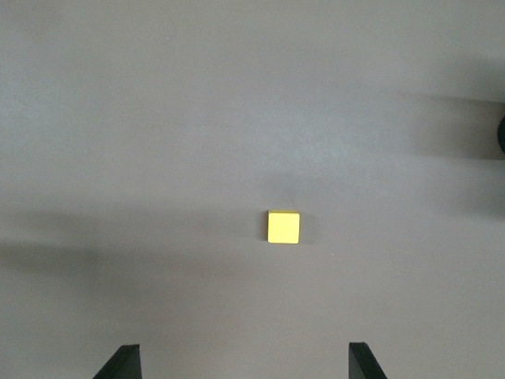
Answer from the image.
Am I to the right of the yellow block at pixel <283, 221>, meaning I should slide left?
Nope

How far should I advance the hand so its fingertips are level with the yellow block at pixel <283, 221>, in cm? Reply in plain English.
The approach depth from the fingertips to the yellow block at pixel <283, 221> is about 42.1 centimetres.

